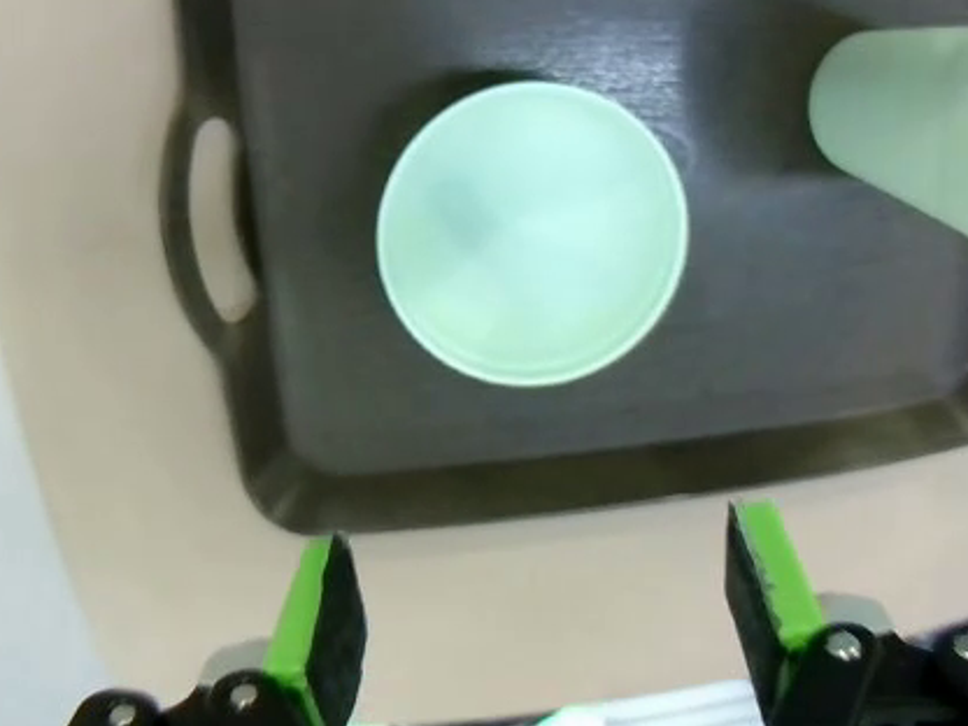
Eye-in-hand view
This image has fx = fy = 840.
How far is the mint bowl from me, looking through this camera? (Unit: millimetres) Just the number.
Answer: 351
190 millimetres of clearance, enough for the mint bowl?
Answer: Yes
